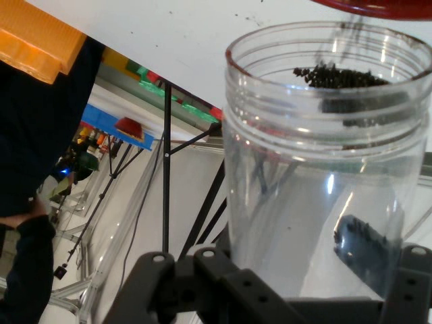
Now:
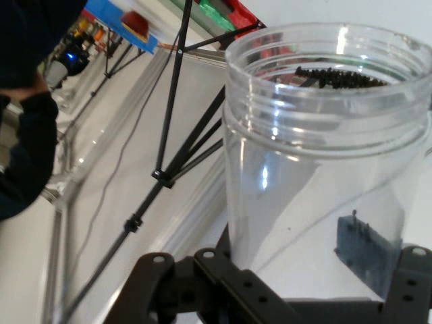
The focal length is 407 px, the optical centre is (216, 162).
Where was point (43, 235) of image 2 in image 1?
out of view
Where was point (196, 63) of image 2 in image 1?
[193, 150]
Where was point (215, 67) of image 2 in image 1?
[210, 152]
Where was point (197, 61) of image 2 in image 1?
[193, 148]
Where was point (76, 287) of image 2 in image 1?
out of view
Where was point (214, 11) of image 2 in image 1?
[196, 109]
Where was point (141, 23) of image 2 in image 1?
[134, 127]
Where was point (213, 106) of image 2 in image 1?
[208, 200]
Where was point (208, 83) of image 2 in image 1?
[208, 168]
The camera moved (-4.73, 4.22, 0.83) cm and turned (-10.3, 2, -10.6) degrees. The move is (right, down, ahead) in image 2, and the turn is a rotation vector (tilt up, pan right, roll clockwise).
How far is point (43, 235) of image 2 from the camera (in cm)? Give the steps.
Match in image 1: out of view, so can't triangulate
Depth ≈ 280.7 cm
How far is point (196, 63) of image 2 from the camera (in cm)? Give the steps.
Match in image 1: (193, 150)
Lens distortion: small
Corrected for the turn = (193, 150) rotated by (10.3, -2, 10.6) degrees = (188, 70)
Parallax in x = 188 - 196 = -8 px, too small to triangulate
Depth ≈ 224.8 cm
